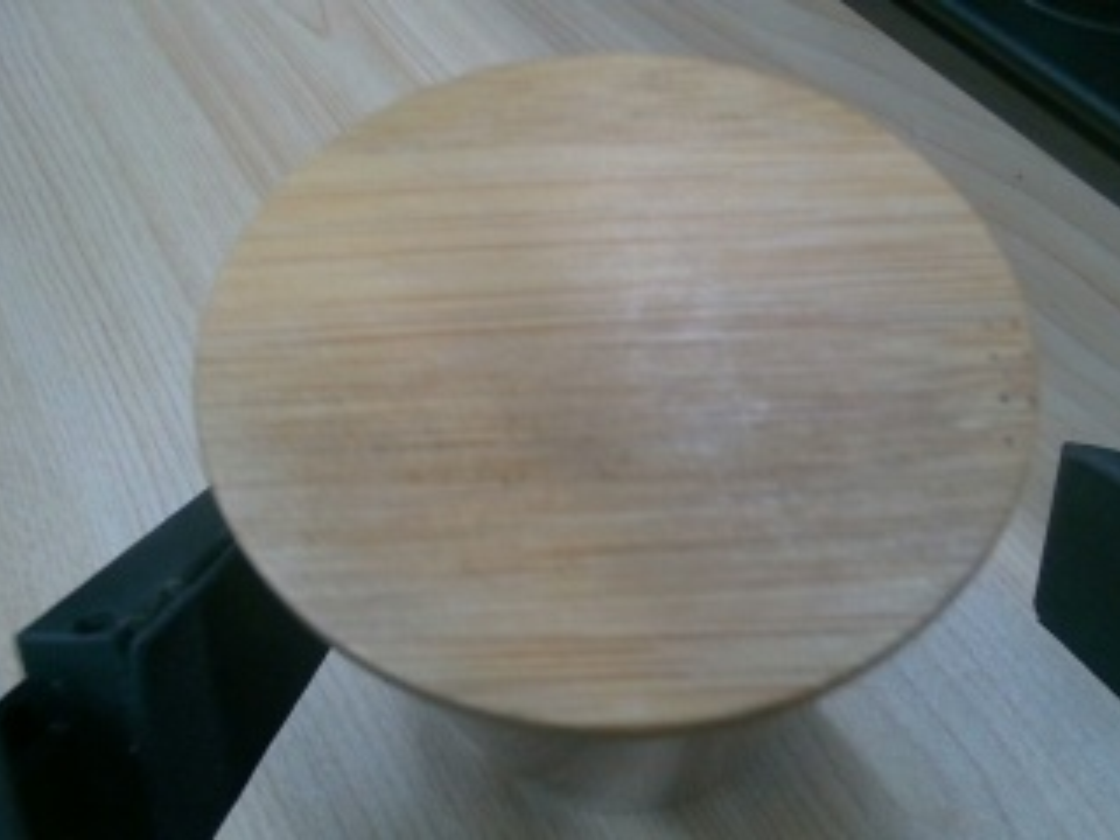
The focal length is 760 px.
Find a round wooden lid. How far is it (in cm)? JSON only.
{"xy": [617, 379], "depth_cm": 5.9}
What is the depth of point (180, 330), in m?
0.17
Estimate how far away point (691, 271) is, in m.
0.06
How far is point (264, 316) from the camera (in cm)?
6.1
